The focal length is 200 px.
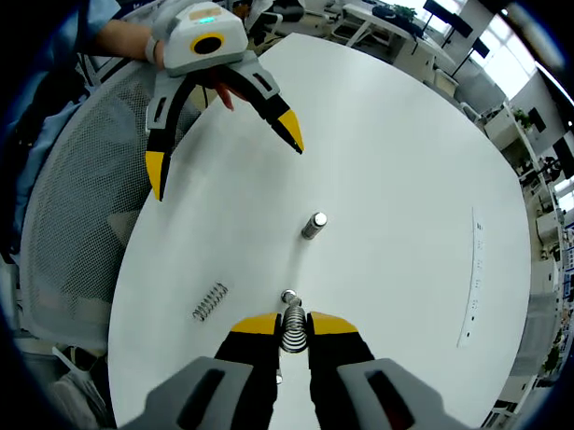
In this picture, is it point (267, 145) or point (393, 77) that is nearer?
point (267, 145)

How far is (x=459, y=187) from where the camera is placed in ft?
0.992

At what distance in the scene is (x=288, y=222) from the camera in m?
0.243

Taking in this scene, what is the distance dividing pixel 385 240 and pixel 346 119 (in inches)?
8.55

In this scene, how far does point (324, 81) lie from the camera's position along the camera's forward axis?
346 millimetres

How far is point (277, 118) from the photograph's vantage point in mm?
186

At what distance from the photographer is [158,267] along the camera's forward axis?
208 millimetres

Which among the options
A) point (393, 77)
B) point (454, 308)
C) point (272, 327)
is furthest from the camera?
point (393, 77)

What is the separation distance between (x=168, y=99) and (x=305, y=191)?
20.0 centimetres

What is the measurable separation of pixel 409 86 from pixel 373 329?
2.033ft

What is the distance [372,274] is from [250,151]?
0.238 metres

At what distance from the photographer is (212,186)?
0.814 ft

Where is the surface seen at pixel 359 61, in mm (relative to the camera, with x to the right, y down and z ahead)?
(203, -449, 411)

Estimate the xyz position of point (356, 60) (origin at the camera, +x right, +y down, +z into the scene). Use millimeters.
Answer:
(191, -448, 410)

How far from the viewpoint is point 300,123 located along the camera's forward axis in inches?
11.64

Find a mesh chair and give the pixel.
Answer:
(76, 205)

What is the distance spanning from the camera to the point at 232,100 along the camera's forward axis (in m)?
0.303

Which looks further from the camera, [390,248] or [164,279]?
[390,248]
